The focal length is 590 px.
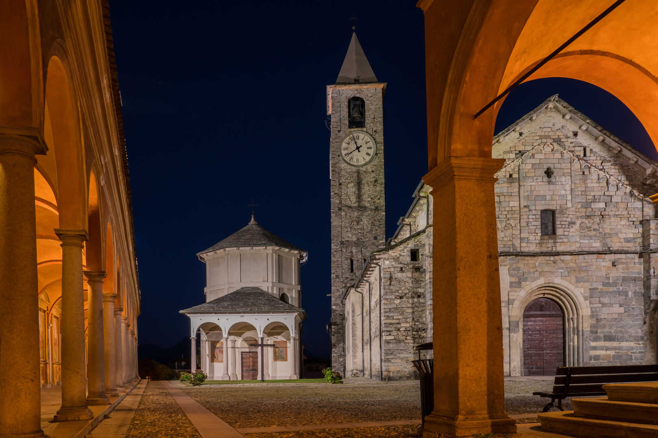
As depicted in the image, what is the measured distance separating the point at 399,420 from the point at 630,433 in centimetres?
380

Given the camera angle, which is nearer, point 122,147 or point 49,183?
point 49,183

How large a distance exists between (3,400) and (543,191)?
19424 mm

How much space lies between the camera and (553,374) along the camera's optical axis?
67.5ft

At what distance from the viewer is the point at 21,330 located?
15.5 ft

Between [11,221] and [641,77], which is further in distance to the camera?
[641,77]

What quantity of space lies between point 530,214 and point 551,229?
0.95 meters

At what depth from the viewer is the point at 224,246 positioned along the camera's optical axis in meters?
42.3

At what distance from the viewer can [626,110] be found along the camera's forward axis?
3500 centimetres

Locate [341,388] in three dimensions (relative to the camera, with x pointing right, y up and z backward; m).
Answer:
(0.43, -5.70, -19.66)

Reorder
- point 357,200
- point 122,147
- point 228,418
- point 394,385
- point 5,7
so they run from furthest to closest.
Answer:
point 357,200 > point 394,385 > point 122,147 > point 228,418 > point 5,7

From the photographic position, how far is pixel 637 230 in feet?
67.1

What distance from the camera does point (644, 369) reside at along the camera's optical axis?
28.2 ft

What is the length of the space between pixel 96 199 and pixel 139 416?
3.83 metres

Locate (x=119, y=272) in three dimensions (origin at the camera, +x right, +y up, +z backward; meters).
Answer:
(-5.90, -1.50, -16.48)

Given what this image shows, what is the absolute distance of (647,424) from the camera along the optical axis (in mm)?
5480

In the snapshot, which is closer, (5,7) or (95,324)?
(5,7)

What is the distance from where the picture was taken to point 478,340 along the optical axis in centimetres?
602

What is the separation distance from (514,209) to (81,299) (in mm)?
16342

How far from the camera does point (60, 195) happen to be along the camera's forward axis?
7.85 metres

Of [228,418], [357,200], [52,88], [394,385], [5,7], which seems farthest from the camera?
[357,200]

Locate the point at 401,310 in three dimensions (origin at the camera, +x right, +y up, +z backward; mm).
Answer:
(3092, -3911, -25141)

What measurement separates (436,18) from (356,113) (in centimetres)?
3269
